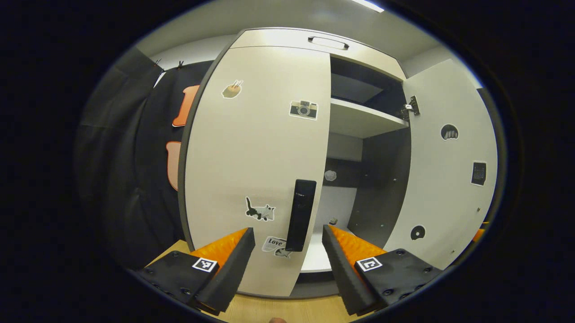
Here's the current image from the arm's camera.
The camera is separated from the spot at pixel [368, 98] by 46.2 cm.
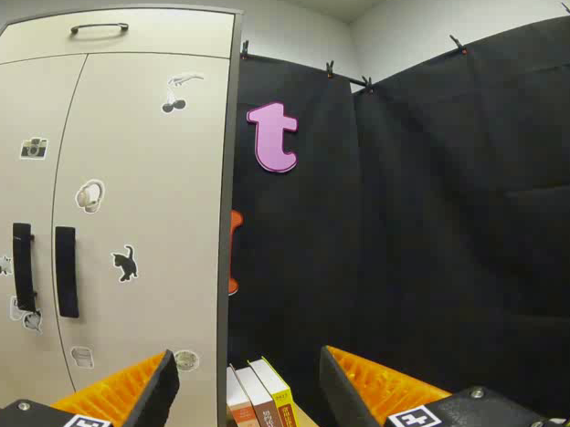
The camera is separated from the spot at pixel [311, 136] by 108.7 cm.
